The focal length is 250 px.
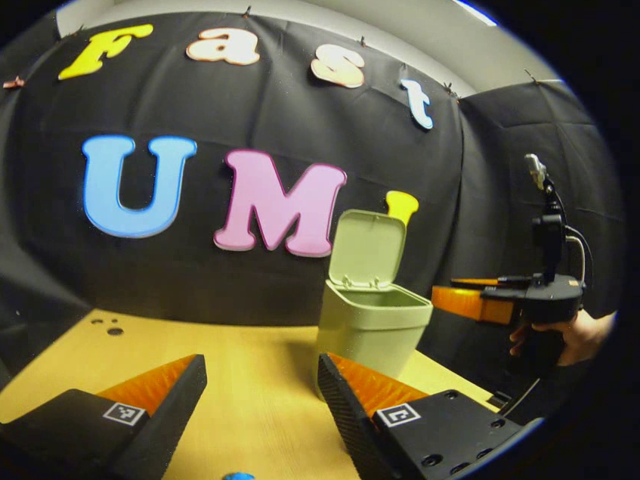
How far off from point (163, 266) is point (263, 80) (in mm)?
679

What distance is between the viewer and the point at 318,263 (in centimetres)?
73.0

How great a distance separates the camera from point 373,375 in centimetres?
11.5

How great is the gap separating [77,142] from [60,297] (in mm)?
574

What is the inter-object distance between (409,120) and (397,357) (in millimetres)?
891

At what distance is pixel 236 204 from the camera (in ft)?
1.93

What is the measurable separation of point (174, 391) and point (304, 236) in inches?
24.62

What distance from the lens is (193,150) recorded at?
50.6cm

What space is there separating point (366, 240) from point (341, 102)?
1.673 ft

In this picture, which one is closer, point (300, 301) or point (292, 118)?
point (292, 118)

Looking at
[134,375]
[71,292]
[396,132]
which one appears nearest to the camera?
[134,375]

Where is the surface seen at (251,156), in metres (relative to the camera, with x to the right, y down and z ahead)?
(-0.166, -0.248, 0.577)

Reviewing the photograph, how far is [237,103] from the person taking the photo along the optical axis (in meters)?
0.53

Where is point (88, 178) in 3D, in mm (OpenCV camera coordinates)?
(-573, -197, 388)

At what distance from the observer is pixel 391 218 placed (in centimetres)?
60.5

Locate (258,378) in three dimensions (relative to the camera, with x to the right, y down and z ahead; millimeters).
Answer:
(-123, 370, 470)

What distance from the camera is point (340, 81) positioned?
2.138 ft

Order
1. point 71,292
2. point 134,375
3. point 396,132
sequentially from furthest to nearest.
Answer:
point 396,132, point 71,292, point 134,375

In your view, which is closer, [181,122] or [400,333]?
[400,333]

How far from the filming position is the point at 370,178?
0.76 meters

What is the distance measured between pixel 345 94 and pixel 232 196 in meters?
0.54

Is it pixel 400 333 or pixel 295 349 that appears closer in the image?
pixel 400 333

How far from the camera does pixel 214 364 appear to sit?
481 mm
